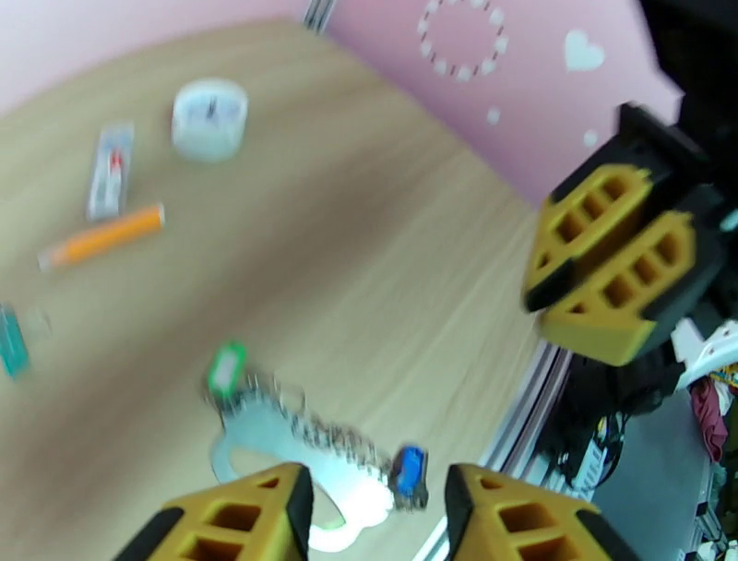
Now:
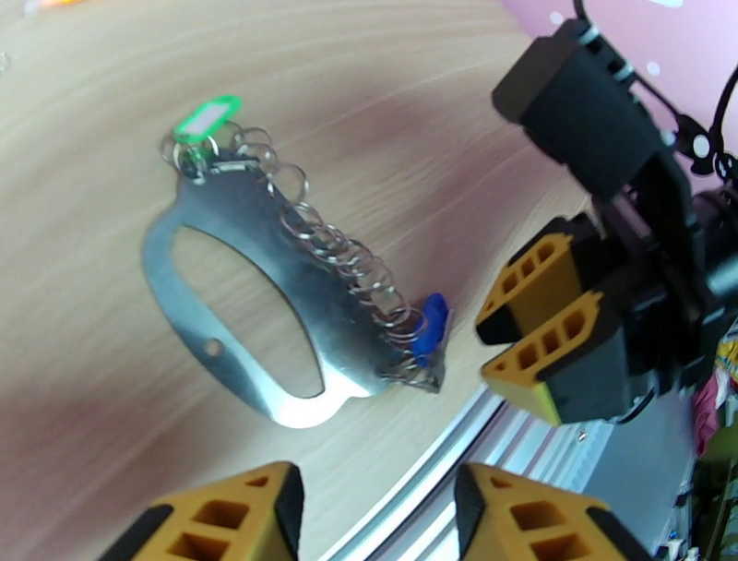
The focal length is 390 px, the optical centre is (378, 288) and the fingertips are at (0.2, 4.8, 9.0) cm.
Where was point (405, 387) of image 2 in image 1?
[401, 512]
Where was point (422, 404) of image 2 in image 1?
[415, 519]
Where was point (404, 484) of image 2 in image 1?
out of view
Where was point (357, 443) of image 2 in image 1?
[374, 552]
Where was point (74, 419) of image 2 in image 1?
out of view
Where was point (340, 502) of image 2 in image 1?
out of view
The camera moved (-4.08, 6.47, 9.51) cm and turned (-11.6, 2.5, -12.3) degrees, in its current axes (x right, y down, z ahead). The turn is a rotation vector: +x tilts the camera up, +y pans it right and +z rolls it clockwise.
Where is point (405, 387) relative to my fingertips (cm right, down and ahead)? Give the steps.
Same point in image 1: (401, 512)
Lens distortion: too large to triangulate
Depth by eye ~ 20.2 cm
Right of the camera = (x - centre x) * depth / focal length = (405 - 378) * 20.2 / 390 = 1.4 cm
Down from the camera = (y - centre y) * depth / focal length = (387 - 288) * 20.2 / 390 = 5.1 cm
Offset = (right, down, depth) - fingertips = (1.4, 5.1, 20.2) - (0.2, 4.8, 9.0) = (1.2, 0.3, 11.2) cm
Would the fingertips close on that exact spot? no
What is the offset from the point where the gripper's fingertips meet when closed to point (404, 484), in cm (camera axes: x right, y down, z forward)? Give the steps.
Same point in image 1: out of view, so can't triangulate
Depth by eye ~ 18.9 cm
Right of the camera ~ 1.4 cm
Down from the camera ~ 10.6 cm
Offset = (right, down, depth) - fingertips = (1.4, 10.6, 18.9) - (0.2, 4.8, 9.0) = (1.2, 5.8, 9.9) cm
Would the fingertips close on that exact spot? no
